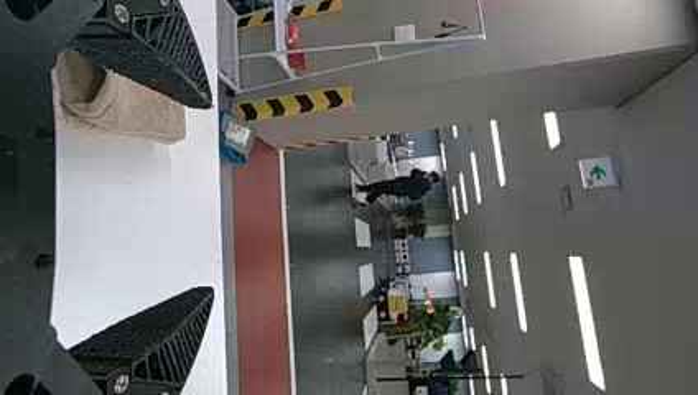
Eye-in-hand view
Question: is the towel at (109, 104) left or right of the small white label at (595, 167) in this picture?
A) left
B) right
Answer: A)

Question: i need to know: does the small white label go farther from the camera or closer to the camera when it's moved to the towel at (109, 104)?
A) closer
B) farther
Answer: A)

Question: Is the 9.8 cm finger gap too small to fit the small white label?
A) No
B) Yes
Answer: B)

